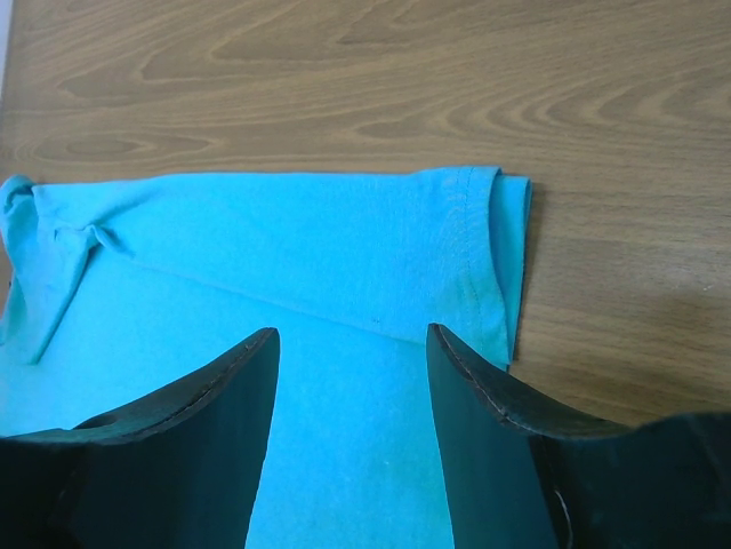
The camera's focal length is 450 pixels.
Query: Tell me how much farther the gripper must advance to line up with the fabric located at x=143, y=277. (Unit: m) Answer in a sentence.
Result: Ignoring sideways offset, the fabric located at x=143, y=277 is ahead of the fingertips along the gripper's pointing direction by 0.166 m.
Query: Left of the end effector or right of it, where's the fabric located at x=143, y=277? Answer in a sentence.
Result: To reach the fabric located at x=143, y=277, the hand has to go left.
